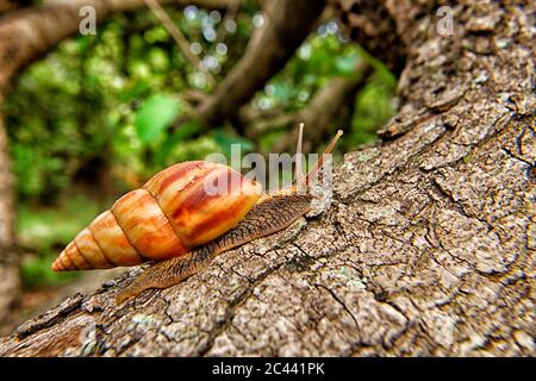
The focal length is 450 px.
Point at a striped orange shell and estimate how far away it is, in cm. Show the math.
Position in the image: (162, 218)
Opposite edges: (53, 266), (255, 182)
Apparent size = √((255 - 53)² + (266 - 182)²) = 219 px
Real size ≈ 6.3 cm
Depth = focal length × real size / apparent size = 450 × 6.3 / 219 = 12.9 cm
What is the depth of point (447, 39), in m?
0.160
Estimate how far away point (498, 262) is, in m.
0.107
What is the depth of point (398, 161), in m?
0.131
